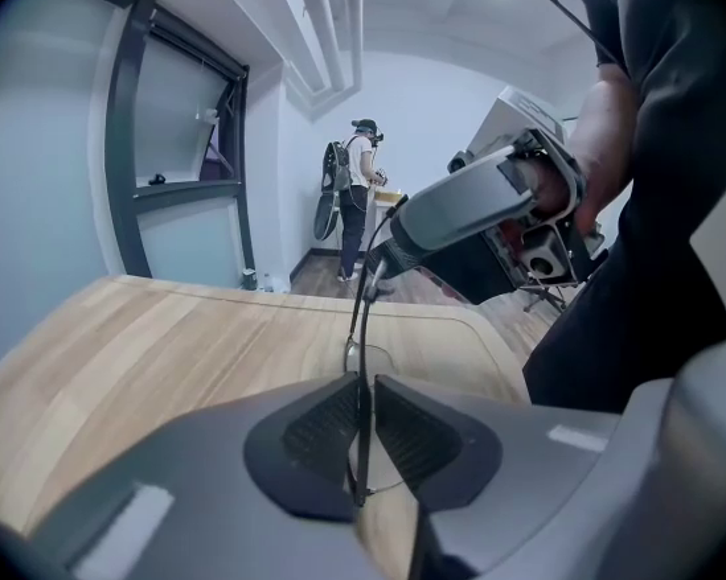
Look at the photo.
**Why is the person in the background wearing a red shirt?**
The shirt on the person in the background is white, not red.

**I'd like to know the distance between the surface at [393, 250] and the person @ [360, 194]. [centimetres]**
191.7

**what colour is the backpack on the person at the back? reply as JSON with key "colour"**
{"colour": "black"}

**camera to the surface at [226, 270] distance pls
[centimetres]**
133.9

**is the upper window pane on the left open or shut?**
tilted open

**Tell me the distance between the camera and the person @ [360, 194]. [centimetres]**
182.4

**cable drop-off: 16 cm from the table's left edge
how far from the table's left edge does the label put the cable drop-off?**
The label puts the cable drop-off 16 cm from the table's left edge.

